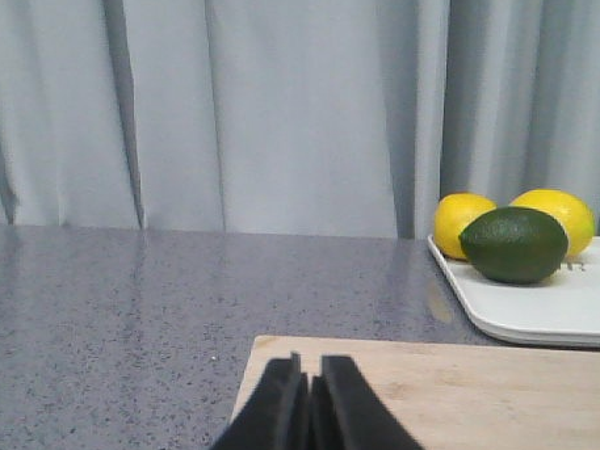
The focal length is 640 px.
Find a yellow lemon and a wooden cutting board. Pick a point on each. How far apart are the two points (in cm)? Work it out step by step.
Yellow lemon: at (458, 209), depth ≈ 60.3 cm
Wooden cutting board: at (599, 448), depth ≈ 28.9 cm
Gap across the image ≈ 12.6 cm
Depth gap = 60.3 - 28.9 = 31.4 cm
Straight-line distance = sqrt(gap across the image^2 + depth gap^2) = sqrt(12.6^2 + 31.4^2) = 33.8 cm
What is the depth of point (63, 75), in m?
0.648
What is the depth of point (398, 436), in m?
0.089
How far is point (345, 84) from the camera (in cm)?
66.2
